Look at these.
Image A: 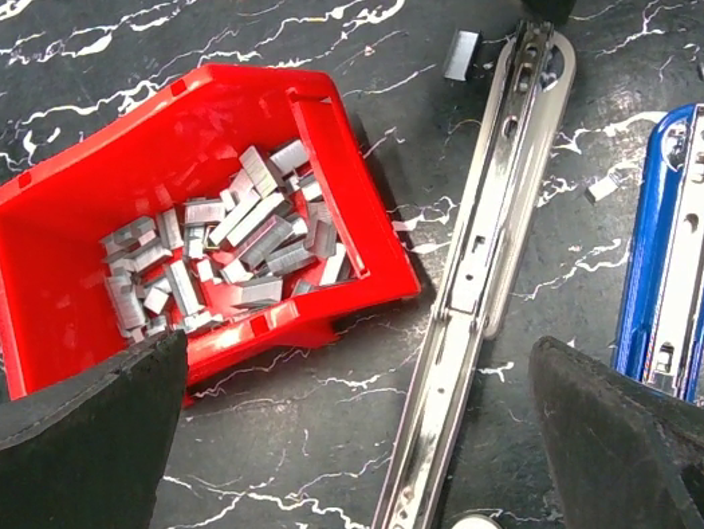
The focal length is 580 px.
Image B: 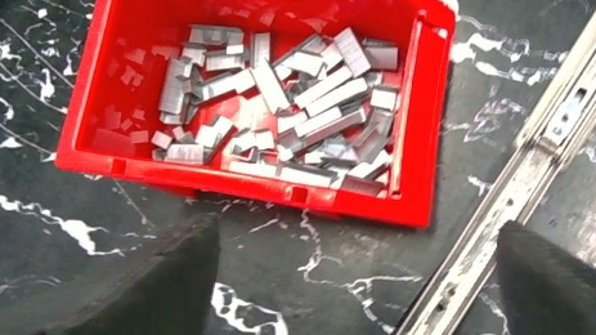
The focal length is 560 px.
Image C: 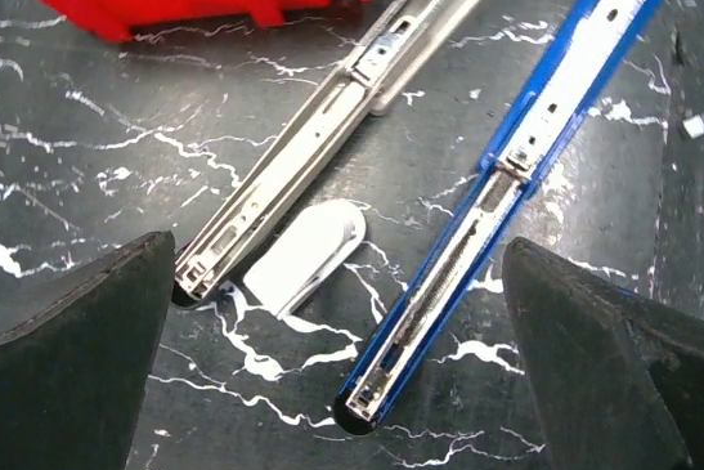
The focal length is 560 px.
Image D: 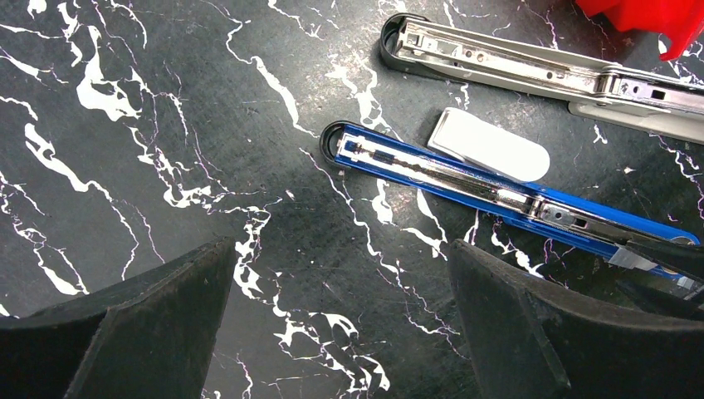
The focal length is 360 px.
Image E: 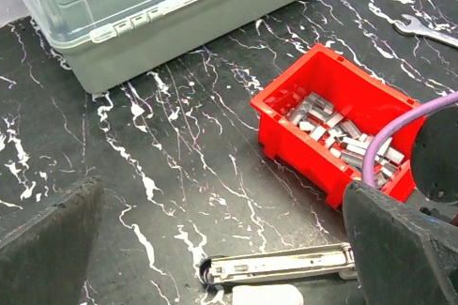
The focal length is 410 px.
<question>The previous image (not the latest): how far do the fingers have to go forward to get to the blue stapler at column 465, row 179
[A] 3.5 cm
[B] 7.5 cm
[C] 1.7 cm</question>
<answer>B</answer>
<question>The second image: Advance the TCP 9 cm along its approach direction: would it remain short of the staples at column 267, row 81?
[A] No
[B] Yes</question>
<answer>B</answer>
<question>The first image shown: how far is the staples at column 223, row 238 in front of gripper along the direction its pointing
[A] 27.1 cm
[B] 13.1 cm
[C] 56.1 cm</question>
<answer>B</answer>
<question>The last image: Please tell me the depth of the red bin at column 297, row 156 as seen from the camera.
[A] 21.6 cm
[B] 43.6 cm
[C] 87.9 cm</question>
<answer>B</answer>
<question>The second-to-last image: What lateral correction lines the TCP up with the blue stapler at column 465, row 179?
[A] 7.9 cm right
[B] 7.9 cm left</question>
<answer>A</answer>
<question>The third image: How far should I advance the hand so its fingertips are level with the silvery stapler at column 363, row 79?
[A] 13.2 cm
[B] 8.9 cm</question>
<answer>A</answer>
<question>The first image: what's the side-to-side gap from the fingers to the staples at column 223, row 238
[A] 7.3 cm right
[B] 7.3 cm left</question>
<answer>B</answer>
